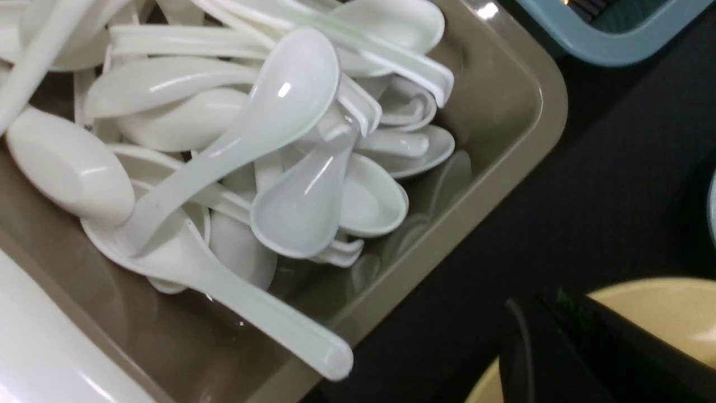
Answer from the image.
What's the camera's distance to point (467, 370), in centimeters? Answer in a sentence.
The camera is separated from point (467, 370) by 29.1 centimeters.

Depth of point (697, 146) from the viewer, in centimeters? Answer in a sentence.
In camera coordinates, point (697, 146) has a depth of 32.3 centimeters.

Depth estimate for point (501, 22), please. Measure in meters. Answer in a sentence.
The camera sees point (501, 22) at a depth of 0.227 meters.

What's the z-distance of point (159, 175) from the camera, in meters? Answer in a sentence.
In this image, the depth of point (159, 175) is roughly 0.236 meters.

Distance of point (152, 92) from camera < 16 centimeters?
No.

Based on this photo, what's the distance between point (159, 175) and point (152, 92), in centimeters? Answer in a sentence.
Point (159, 175) and point (152, 92) are 3.9 centimeters apart.

